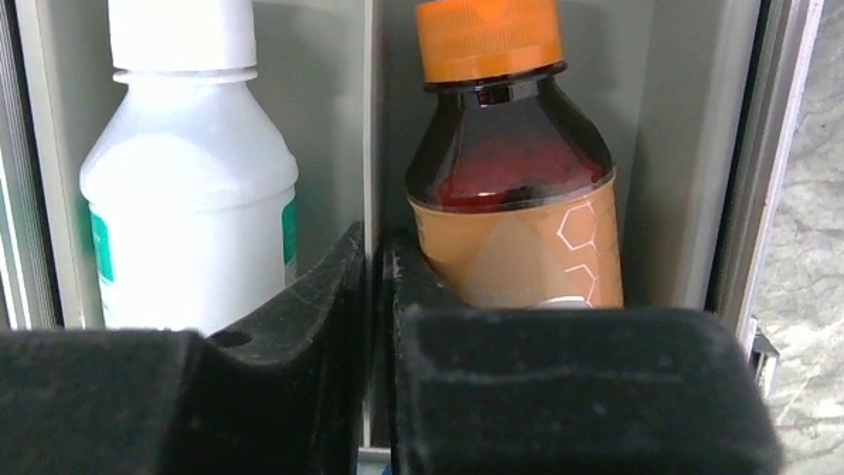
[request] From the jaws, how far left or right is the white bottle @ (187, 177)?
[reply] left 3.8 cm
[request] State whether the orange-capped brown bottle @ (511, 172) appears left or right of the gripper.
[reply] right
